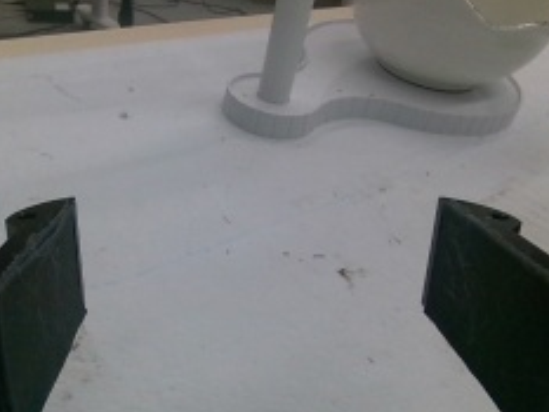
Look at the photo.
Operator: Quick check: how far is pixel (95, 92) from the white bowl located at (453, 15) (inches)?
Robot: 8.7
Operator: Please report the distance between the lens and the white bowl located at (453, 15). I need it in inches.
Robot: 12.7
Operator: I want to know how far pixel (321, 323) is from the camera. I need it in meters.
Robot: 0.202
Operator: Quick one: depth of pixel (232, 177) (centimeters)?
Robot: 26.6
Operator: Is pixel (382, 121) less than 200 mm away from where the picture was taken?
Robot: No.
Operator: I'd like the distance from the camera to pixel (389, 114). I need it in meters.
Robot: 0.351
